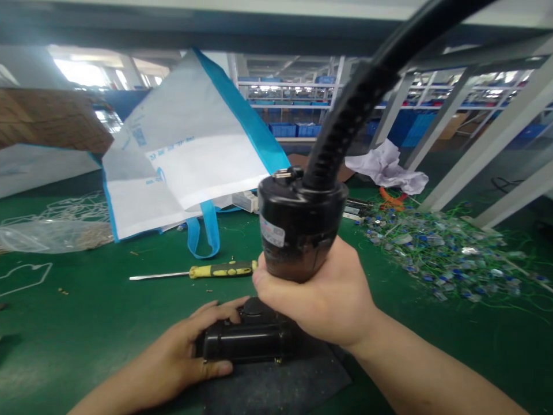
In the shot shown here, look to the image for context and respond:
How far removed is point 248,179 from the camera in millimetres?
389

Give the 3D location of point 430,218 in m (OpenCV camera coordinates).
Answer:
(0.338, 0.032, 0.397)

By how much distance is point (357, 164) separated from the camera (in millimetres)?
623

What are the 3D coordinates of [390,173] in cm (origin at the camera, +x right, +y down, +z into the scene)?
(42.4, -16.8, 67.3)

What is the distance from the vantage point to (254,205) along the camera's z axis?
47.4cm

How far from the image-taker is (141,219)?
42.7 centimetres

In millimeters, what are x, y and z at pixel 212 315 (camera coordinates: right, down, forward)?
(-69, 155, 197)

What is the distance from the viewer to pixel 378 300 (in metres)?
0.294

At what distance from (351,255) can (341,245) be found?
0.010 m

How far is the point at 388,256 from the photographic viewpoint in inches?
14.55

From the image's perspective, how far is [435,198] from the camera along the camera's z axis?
0.418m

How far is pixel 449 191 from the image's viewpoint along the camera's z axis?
395 millimetres

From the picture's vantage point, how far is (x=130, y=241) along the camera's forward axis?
39.7cm
